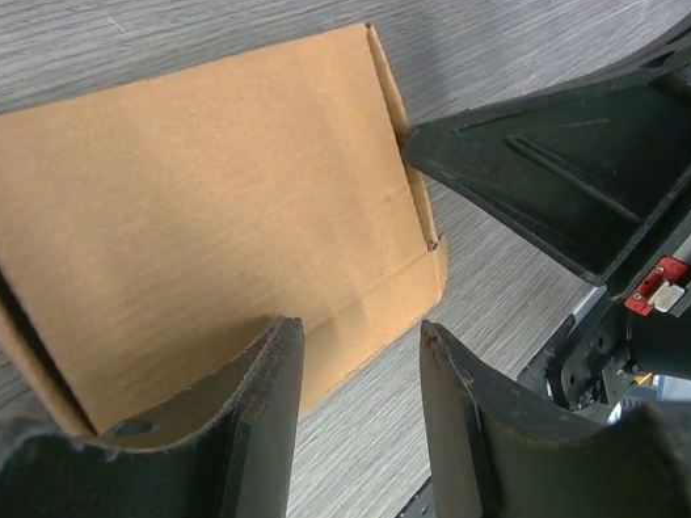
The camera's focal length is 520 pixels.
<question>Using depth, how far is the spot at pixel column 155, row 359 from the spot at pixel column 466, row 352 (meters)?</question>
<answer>0.077 m</answer>
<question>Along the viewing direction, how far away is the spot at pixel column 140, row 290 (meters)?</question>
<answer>0.128 m</answer>
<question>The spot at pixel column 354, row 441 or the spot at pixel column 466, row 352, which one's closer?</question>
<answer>The spot at pixel column 466, row 352</answer>
